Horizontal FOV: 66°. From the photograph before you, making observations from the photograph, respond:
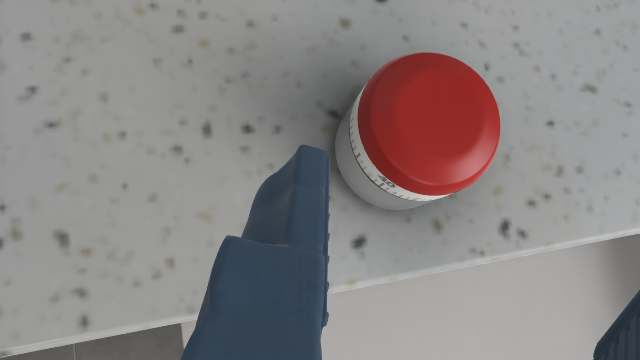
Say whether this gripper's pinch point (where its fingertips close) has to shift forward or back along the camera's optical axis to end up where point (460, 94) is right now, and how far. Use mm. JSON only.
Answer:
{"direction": "forward", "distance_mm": 49}

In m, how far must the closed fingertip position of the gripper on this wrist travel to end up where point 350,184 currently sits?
0.093

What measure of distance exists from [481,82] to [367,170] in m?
0.060

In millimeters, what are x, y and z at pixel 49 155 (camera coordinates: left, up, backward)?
(125, 11, -228)

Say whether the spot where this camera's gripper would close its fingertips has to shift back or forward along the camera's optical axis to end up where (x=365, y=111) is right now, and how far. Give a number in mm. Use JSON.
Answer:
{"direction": "forward", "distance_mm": 47}

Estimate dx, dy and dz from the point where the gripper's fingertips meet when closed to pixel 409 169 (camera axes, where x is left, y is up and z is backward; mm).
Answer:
(-36, 9, -42)

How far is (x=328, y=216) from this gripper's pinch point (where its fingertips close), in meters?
0.037

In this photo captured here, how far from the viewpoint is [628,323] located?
136 mm

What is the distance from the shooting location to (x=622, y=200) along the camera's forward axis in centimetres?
27.4

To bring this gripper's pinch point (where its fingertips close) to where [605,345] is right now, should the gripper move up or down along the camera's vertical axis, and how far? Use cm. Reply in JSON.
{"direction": "down", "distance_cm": 4.2}

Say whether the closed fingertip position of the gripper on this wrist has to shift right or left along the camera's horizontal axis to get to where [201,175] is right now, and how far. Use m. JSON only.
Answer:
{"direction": "left", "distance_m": 0.056}

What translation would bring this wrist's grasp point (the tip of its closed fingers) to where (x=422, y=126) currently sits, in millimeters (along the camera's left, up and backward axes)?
(-41, 26, -43)

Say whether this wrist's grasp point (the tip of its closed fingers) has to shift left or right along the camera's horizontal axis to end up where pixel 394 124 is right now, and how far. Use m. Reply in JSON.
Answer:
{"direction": "right", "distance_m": 0.030}

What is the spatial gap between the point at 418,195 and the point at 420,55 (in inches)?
2.27

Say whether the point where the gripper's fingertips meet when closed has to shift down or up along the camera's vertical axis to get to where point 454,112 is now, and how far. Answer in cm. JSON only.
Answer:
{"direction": "up", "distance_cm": 3.2}

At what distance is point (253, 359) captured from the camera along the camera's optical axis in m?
0.069

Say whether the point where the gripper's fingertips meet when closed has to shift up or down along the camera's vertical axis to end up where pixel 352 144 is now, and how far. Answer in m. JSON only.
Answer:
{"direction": "up", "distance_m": 0.021}

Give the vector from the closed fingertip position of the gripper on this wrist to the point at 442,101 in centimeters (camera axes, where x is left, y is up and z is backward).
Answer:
(-5.0, 3.7, -4.7)

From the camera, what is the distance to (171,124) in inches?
9.44

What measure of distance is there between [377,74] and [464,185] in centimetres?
5.8
